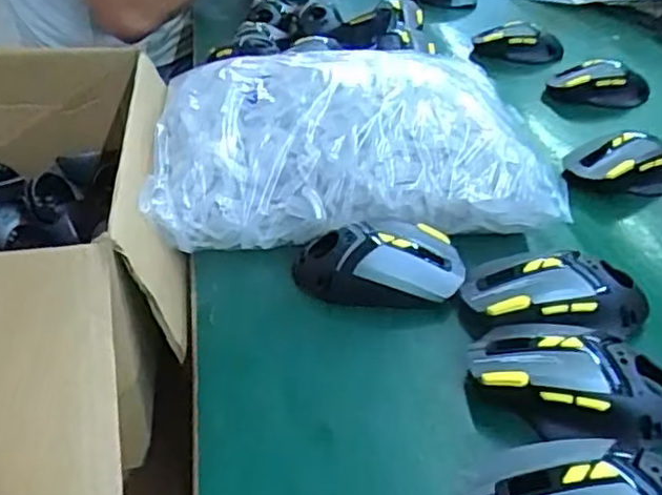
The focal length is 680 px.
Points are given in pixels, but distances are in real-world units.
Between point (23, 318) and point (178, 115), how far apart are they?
224mm

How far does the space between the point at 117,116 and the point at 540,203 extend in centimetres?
42.2

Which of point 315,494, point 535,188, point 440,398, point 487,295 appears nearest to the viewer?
point 315,494

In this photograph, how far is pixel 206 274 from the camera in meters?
0.51

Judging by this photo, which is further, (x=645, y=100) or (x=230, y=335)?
(x=645, y=100)

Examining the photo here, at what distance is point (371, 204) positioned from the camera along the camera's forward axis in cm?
50.2

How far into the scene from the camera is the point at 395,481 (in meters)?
0.36

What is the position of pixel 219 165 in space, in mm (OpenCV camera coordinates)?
(-85, -62, 511)

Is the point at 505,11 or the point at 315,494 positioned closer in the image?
the point at 315,494

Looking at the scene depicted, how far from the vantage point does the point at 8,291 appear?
0.38m

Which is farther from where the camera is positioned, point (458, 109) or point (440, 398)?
point (458, 109)

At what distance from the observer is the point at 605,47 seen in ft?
3.00

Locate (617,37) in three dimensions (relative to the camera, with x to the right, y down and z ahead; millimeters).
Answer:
(393, -289, 934)

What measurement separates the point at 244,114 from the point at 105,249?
0.675 ft

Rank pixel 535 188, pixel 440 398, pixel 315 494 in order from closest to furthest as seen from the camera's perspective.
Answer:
pixel 315 494
pixel 440 398
pixel 535 188

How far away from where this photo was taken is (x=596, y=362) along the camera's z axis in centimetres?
37.6

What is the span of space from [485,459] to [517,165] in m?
0.23

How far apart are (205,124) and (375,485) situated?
31.2 centimetres

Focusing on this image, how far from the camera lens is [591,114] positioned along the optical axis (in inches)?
29.93

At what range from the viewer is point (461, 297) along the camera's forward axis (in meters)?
0.47

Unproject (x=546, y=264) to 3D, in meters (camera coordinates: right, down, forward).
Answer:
(0.141, 0.011, 0.446)

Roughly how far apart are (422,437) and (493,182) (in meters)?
0.21

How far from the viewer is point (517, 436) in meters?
0.38
